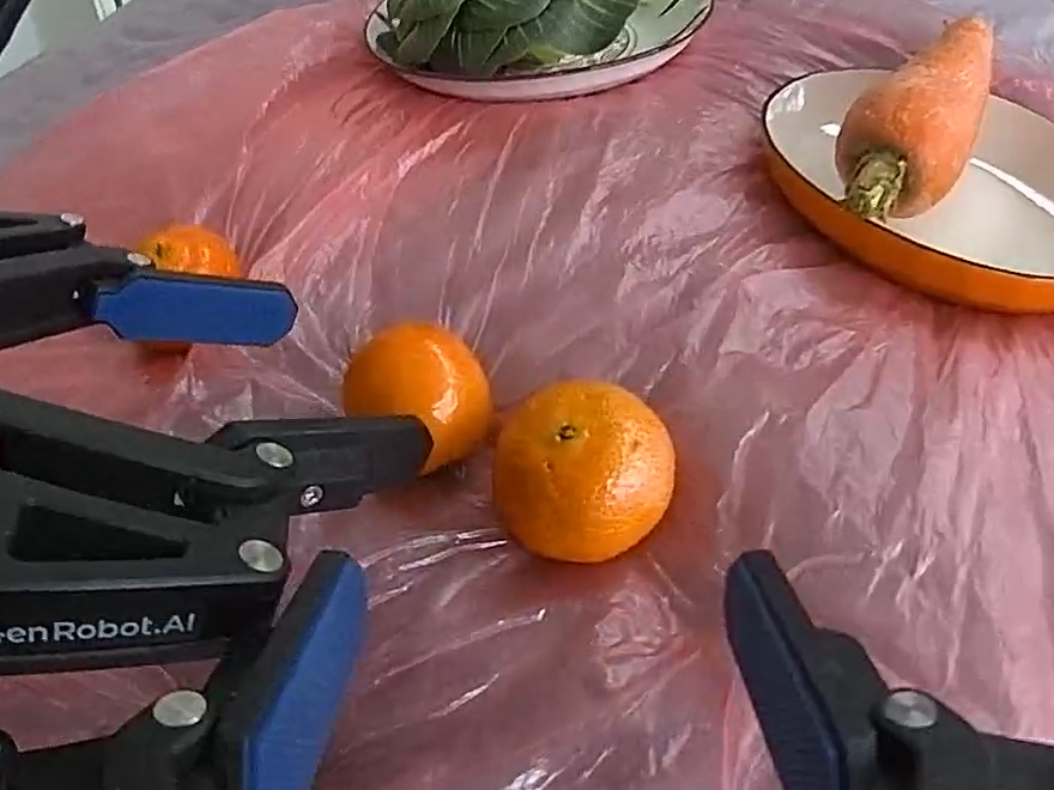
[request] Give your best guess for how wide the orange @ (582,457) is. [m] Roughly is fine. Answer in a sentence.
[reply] I'd say 0.04 m.
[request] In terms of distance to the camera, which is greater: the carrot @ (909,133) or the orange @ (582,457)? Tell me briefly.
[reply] the carrot
